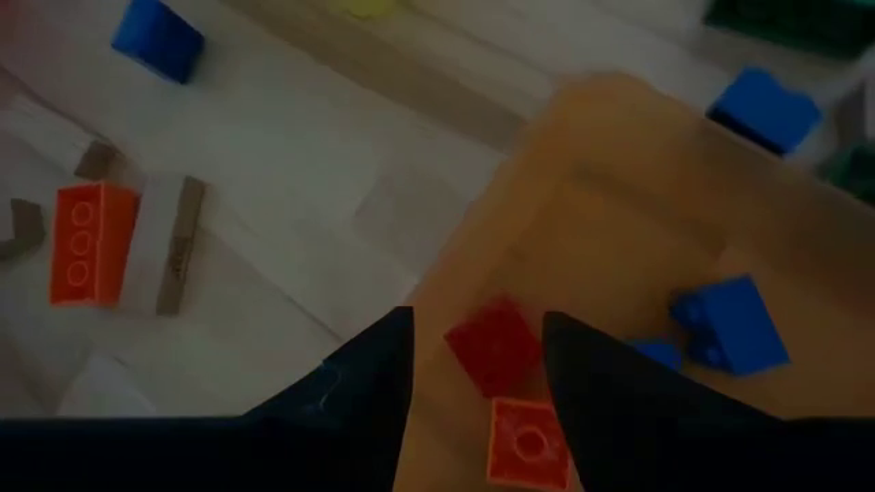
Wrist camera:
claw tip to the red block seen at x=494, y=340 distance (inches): 3
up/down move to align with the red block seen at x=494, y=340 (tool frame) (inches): down 2
